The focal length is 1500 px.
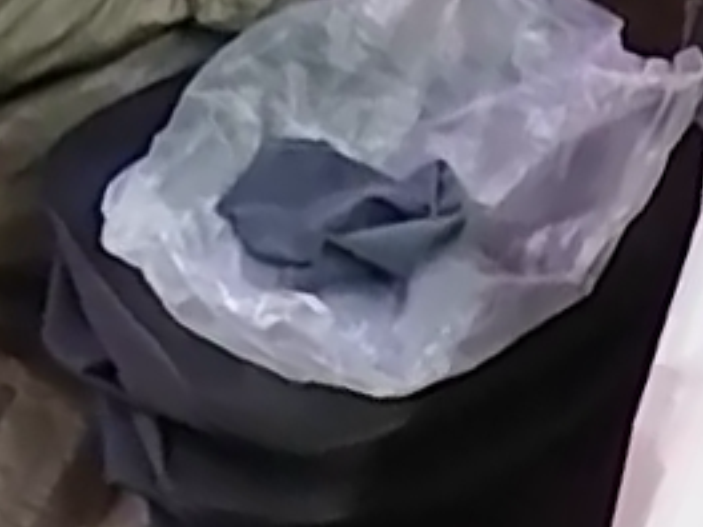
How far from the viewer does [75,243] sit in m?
1.076

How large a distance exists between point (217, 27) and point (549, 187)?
0.344m

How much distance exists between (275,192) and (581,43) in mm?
259

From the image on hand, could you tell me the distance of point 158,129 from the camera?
110.1cm

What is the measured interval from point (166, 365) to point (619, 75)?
14.54 inches

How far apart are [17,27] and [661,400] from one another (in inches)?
27.12

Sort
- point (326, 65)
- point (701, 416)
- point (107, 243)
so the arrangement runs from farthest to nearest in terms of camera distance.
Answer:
point (326, 65), point (107, 243), point (701, 416)

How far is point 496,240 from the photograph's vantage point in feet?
3.416

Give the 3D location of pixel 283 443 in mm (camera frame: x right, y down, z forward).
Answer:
(-42, 112, 939)

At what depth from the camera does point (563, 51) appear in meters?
1.137

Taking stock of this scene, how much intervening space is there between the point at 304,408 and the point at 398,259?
137 millimetres

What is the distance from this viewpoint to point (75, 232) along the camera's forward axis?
1.080 m

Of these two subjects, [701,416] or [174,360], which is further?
[174,360]

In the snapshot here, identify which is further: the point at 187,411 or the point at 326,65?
the point at 326,65

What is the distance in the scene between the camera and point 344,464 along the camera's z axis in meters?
0.926

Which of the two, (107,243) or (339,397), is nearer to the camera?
(339,397)

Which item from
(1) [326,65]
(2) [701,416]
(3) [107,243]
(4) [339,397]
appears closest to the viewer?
(2) [701,416]

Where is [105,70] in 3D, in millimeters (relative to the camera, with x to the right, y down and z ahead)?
(-204, -160, 1262)

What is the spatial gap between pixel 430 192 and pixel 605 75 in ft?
0.489

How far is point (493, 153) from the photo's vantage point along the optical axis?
1.085 m

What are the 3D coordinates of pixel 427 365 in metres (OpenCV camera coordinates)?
(0.047, 0.064, 0.928)

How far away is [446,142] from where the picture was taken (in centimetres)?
110.8

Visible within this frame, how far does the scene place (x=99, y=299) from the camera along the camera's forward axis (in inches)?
41.20
